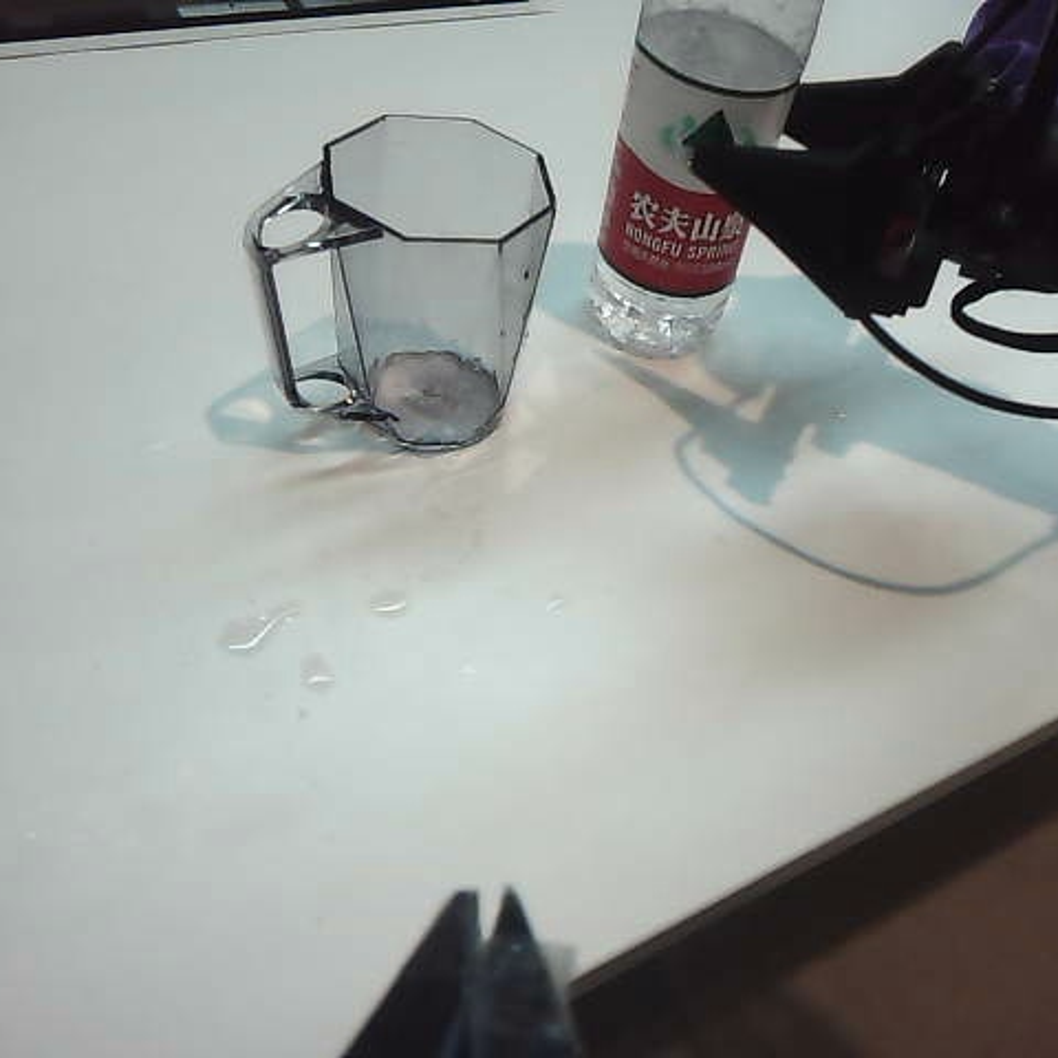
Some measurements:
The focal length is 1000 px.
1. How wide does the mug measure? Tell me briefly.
I'd estimate 10.0 centimeters.
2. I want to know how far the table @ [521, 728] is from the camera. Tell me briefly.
33.1 centimeters from the camera.
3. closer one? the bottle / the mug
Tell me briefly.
Closer: the mug
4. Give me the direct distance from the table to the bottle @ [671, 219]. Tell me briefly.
Around 21.7 centimeters.
